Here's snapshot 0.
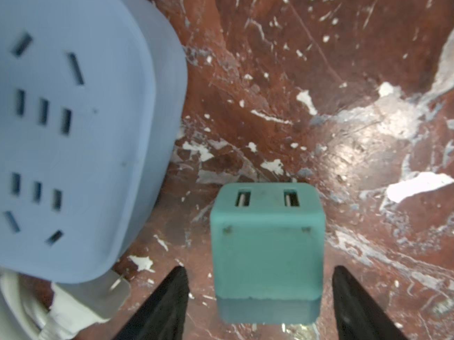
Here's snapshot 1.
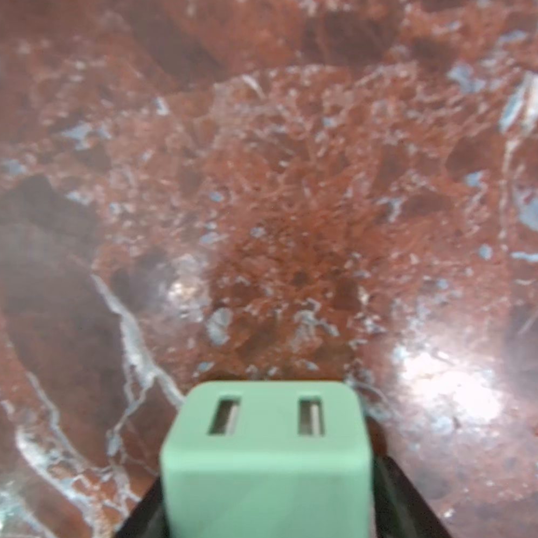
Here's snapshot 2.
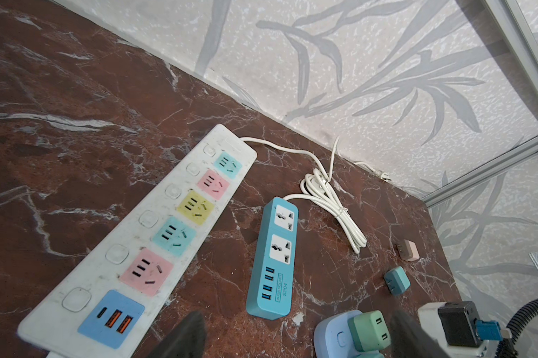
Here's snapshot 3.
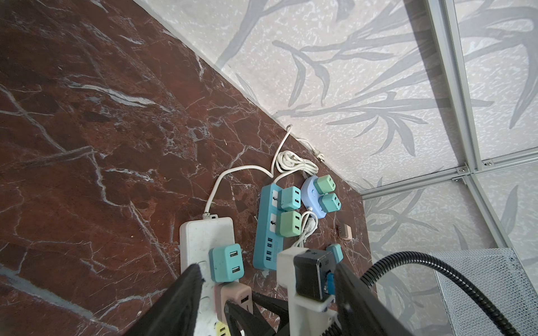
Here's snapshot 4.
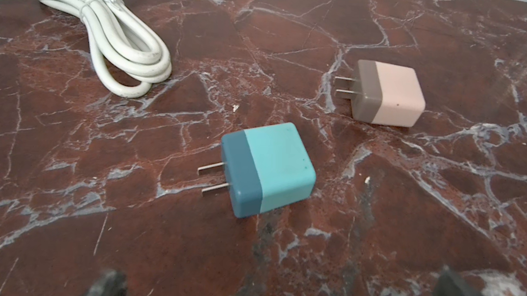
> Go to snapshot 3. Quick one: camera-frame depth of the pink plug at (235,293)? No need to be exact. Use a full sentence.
Measured from the camera, the pink plug at (235,293) is 23 cm away.
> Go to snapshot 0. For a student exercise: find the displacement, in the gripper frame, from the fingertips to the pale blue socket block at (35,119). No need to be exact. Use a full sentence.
The TCP reaches the pale blue socket block at (35,119) after a tool-frame translation of 6 cm to the left, 6 cm up and 0 cm forward.
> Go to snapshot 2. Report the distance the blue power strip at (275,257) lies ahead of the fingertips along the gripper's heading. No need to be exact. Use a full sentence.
Counting only the direction the gripper points, the blue power strip at (275,257) is ahead of the jaw tips by 19 cm.
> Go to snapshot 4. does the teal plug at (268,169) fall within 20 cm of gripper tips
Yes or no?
Yes.
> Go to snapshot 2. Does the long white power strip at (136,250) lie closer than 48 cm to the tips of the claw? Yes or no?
Yes.
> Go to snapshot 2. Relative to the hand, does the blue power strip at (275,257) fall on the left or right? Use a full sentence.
Compared with the jaws, the blue power strip at (275,257) is off to the left.
